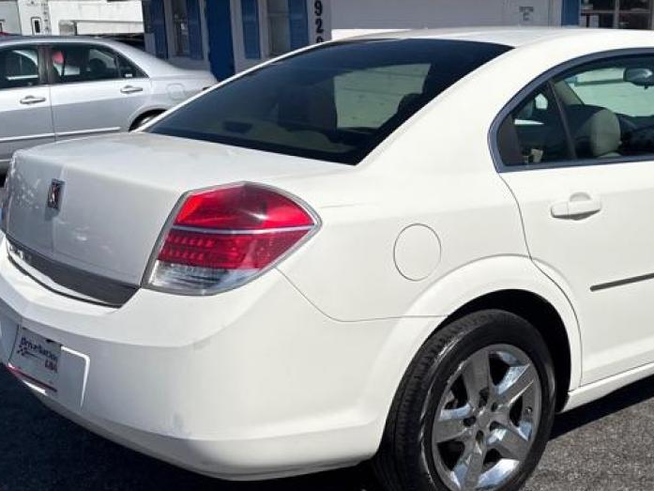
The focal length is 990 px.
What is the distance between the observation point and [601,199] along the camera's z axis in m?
3.32

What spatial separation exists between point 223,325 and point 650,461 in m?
1.87

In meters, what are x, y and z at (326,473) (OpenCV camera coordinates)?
(0.00, 0.84, 3.62)

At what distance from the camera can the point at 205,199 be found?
9.09ft

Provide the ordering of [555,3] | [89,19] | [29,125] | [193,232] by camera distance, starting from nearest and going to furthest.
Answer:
1. [193,232]
2. [29,125]
3. [555,3]
4. [89,19]

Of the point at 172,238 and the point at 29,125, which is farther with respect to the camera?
the point at 29,125

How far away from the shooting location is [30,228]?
3394 millimetres

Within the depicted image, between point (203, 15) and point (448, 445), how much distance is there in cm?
1564

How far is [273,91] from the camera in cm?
382

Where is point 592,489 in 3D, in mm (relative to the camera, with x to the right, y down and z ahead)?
(943, 866, 3388)

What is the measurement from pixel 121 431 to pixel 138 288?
41cm

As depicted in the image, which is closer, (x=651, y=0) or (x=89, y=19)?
(x=651, y=0)

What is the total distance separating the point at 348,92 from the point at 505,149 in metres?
0.68

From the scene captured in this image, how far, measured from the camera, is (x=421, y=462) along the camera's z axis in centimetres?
294

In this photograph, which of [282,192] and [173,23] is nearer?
[282,192]

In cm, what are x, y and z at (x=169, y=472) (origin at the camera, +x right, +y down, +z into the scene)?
(-58, 84, 366)

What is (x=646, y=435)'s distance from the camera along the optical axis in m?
3.83

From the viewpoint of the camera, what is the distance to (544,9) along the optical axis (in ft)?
54.2

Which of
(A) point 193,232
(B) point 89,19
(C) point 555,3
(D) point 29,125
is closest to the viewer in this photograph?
(A) point 193,232

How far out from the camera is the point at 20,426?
13.5ft

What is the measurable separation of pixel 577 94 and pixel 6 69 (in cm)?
800

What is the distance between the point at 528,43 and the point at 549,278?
0.86 m

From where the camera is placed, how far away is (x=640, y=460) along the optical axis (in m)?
3.60
